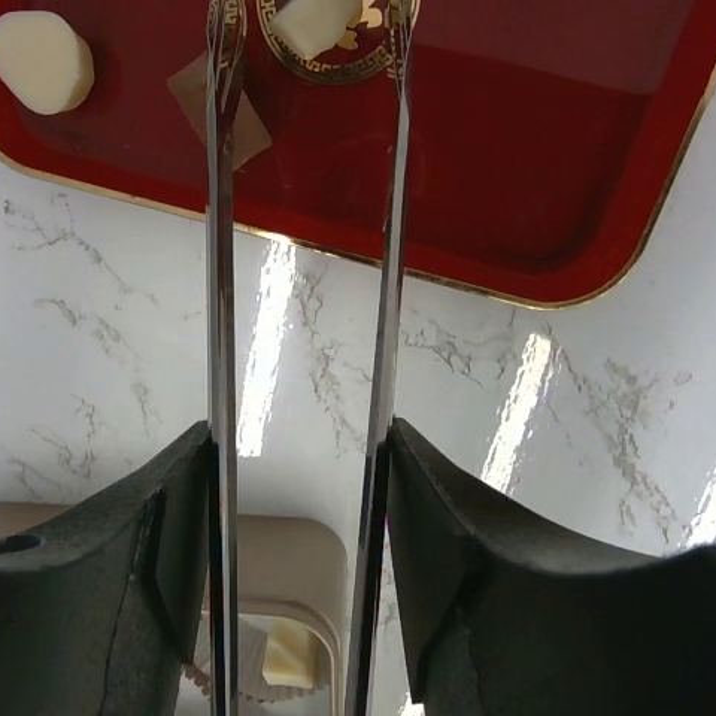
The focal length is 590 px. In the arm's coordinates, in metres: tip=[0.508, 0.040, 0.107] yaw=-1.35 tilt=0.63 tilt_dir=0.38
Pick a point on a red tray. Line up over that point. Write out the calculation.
Red tray: at (536, 164)
Where the gripper would land: (327, 350)
Offset right in the image ≈ 0.074 m
Offset up in the image ≈ 0.070 m
Image right, in the arm's axes = (cos(yaw), sin(yaw)) = (cos(-1.35), sin(-1.35)) = (0.219, -0.976)
Image up, in the arm's axes = (-sin(yaw), cos(yaw)) = (0.976, 0.219)
Move = offset right · image right + offset up · image up = 0.074 · (0.219, -0.976) + 0.070 · (0.976, 0.219) = (0.085, -0.057) m
Goal = tip + move = (0.508, 0.040) + (0.085, -0.057) = (0.593, -0.017) m
Distance to move = √(0.085² + (-0.057)²) = 0.102 m
Lined up before moving (within 0.02 m)? 0.102 ≥ 0.02, so no
